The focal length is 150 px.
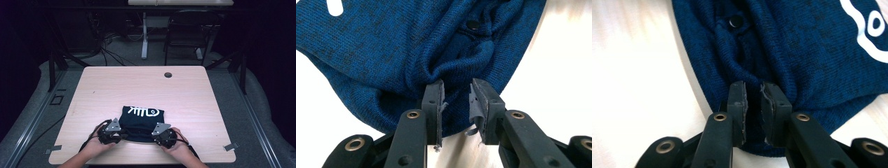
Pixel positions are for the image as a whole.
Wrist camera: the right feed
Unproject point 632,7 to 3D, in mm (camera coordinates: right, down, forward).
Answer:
(-103, -73, 143)

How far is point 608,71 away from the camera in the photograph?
12.1 centimetres

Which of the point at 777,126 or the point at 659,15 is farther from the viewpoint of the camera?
the point at 659,15

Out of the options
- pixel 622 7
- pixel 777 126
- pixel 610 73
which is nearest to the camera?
pixel 777 126

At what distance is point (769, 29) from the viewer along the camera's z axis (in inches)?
4.07

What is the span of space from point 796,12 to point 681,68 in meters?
0.108

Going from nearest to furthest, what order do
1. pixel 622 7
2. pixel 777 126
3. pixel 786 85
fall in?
pixel 777 126, pixel 786 85, pixel 622 7

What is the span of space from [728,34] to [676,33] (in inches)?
2.46

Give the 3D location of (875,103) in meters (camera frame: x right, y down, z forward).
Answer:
(0.132, 0.019, 0.146)

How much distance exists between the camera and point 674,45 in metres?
0.138

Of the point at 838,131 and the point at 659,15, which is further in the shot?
the point at 659,15

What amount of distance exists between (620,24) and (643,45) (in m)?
0.031

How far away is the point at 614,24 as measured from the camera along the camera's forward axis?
5.35 inches

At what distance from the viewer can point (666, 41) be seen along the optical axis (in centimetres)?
13.9

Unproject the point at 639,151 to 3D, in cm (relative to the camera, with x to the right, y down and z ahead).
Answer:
(-7.0, 4.7, 10.5)

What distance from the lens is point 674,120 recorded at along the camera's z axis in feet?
0.378

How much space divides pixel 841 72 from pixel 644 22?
17.2 centimetres

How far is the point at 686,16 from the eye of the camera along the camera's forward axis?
0.402 feet

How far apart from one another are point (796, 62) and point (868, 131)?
99 mm

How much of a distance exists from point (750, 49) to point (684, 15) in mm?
62

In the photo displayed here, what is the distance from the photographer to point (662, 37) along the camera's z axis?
13.9 centimetres

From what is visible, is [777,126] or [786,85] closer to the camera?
[777,126]

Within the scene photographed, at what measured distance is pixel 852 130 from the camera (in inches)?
4.94
